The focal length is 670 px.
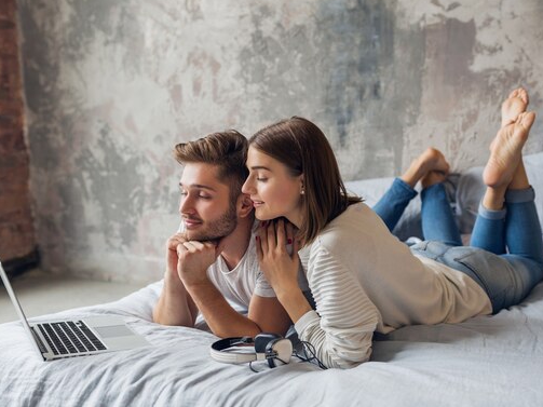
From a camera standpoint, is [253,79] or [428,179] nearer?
[428,179]

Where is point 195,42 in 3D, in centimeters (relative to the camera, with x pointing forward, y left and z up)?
(360, 41, 87)

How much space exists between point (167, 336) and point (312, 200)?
55cm

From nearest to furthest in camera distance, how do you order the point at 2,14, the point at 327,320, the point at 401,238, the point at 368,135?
1. the point at 327,320
2. the point at 401,238
3. the point at 368,135
4. the point at 2,14

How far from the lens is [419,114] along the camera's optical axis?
10.1 feet

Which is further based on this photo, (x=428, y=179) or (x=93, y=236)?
(x=93, y=236)

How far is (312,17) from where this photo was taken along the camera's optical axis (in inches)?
128

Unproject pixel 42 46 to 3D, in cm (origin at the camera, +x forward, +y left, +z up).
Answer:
(408, 140, 95)

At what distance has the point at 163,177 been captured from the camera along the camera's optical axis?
3830mm

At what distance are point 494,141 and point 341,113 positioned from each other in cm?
108

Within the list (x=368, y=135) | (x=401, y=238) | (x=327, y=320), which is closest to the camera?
(x=327, y=320)

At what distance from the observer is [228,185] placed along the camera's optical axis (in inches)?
71.4

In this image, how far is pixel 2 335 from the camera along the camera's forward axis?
1.77m

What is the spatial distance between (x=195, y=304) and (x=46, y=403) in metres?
0.51

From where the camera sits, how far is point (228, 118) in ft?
11.7

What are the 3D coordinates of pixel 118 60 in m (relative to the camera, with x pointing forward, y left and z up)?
(3.85, 0.88, 0.82)

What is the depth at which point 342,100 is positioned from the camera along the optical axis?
3238 mm

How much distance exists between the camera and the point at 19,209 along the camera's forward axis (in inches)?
167

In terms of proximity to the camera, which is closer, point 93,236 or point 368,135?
point 368,135

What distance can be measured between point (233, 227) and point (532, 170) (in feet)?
4.61

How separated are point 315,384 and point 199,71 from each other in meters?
2.52

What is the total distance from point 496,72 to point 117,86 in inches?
83.8

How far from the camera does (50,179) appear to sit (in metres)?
4.22
